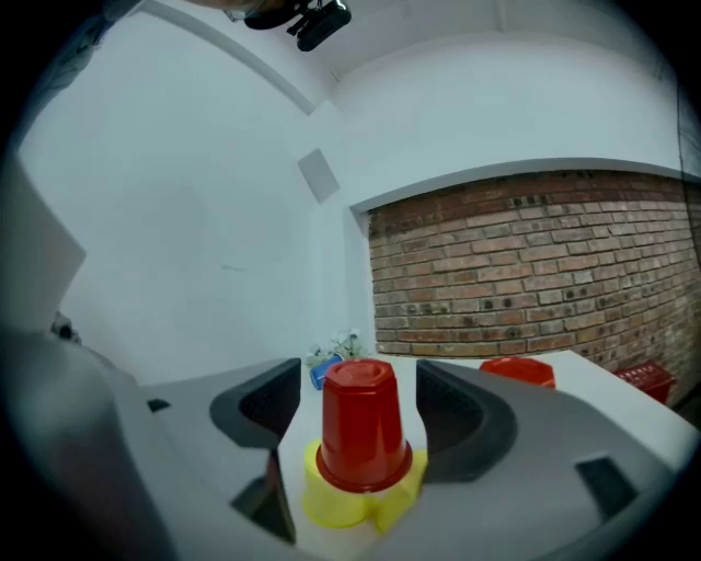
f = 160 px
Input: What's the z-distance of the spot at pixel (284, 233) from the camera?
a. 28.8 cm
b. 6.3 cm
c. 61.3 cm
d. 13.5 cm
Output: c.
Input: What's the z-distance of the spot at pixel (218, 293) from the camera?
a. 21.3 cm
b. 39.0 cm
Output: b.
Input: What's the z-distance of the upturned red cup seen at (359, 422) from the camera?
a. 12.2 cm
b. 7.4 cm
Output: b.
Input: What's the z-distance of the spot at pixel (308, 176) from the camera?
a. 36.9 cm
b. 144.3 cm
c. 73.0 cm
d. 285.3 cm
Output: c.
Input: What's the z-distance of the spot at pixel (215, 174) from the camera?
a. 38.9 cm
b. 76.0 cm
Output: a.
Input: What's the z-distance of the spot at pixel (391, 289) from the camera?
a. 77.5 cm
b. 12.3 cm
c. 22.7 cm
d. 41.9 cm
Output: a.
